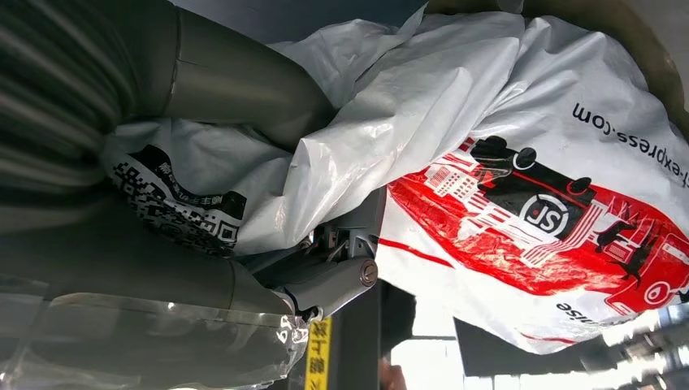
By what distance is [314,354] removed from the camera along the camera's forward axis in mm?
320

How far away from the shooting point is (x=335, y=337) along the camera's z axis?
33.2 cm

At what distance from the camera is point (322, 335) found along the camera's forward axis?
1.070 feet
